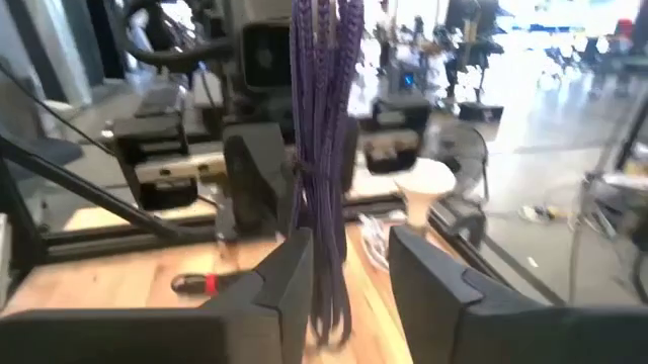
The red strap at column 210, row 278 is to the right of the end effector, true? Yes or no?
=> No.
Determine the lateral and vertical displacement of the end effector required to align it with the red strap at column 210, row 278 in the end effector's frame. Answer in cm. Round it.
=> 18 cm to the left / 25 cm down.
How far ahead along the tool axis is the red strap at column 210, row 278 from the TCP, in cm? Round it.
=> 32 cm.
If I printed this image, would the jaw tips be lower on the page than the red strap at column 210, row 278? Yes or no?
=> No.
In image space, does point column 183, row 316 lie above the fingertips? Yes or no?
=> No.
